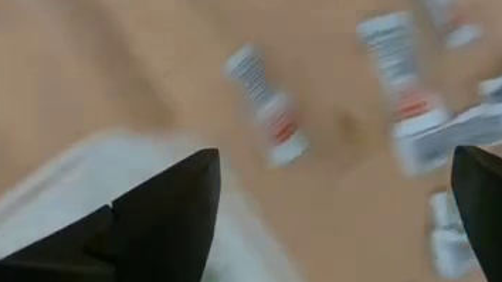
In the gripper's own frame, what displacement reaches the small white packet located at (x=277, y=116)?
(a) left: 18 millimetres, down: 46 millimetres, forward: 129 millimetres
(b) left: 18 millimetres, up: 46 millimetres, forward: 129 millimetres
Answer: a
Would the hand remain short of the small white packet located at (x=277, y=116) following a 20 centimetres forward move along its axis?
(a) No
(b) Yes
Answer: a
